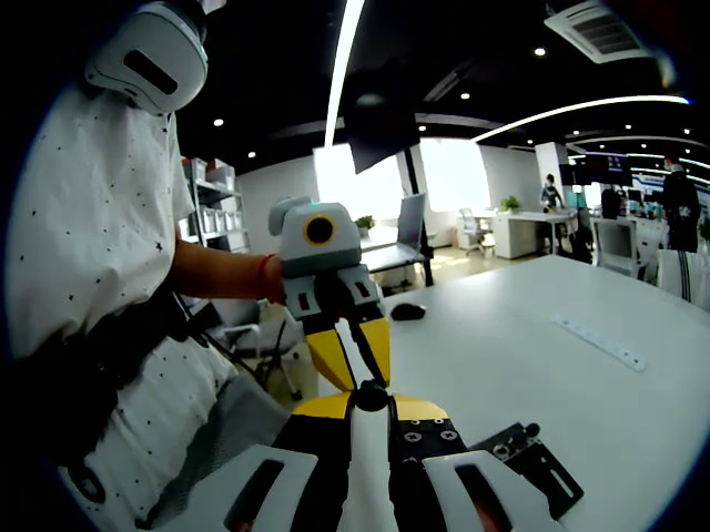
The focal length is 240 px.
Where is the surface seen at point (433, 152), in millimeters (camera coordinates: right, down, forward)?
(1479, -2858, 4404)

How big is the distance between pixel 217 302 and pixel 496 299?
1.457 metres

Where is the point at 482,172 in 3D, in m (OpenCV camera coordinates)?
(2.741, -2.616, 4.598)

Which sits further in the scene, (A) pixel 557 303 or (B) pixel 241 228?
(B) pixel 241 228

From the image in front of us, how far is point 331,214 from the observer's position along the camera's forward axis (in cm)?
19.6

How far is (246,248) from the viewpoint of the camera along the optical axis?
3180 mm

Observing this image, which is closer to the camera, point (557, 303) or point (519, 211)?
point (557, 303)

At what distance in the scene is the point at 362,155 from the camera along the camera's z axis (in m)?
1.073

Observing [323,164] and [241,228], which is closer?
[241,228]

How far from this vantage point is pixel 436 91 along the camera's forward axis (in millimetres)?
2811

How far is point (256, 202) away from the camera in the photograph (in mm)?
4062

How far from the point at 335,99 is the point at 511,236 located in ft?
11.250

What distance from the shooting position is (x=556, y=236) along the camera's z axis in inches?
120.40

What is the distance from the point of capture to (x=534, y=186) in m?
4.717

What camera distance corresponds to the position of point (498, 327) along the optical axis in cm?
50.6

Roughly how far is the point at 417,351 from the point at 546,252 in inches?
177.52

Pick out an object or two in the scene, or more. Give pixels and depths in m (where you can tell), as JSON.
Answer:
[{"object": "stopper", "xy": [368, 395], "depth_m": 0.117}, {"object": "vise", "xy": [538, 463]}]
